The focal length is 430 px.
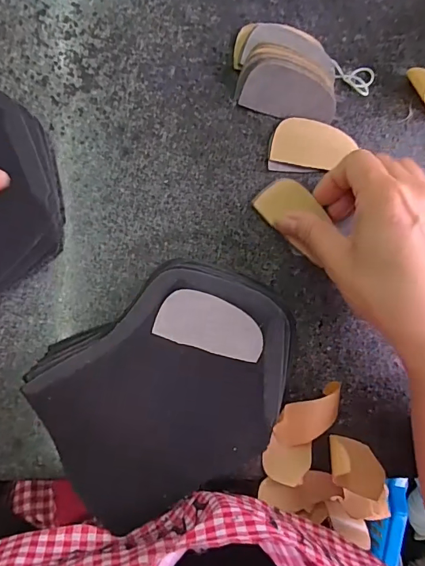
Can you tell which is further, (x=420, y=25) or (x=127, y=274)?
(x=420, y=25)

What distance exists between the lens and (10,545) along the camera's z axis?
25.1 centimetres

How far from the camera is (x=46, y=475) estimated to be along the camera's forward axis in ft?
0.963

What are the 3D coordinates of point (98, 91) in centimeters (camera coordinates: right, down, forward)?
(-8.2, -13.8, 30.8)

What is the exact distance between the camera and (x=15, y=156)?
0.284 m

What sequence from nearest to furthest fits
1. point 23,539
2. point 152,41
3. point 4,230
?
1. point 23,539
2. point 4,230
3. point 152,41

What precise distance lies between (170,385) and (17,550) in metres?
0.124

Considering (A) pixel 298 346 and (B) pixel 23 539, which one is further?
(A) pixel 298 346

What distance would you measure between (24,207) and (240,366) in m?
0.176

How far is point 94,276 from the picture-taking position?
0.990 ft

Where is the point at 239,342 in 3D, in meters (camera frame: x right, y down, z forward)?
(0.017, 0.038, 0.277)

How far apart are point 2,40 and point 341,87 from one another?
248 millimetres

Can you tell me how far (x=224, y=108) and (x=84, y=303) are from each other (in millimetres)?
175

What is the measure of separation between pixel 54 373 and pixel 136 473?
0.081m

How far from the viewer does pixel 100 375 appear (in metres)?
0.271

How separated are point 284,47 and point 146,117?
0.108 metres

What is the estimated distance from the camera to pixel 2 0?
0.302 metres

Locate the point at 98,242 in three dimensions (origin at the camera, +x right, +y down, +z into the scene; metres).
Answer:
(-0.081, -0.029, 0.303)

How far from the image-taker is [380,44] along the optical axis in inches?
13.27

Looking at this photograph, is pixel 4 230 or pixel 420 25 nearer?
pixel 4 230

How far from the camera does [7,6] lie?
0.992 feet

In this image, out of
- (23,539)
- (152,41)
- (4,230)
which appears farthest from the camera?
(152,41)

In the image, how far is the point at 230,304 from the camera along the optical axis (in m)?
0.276
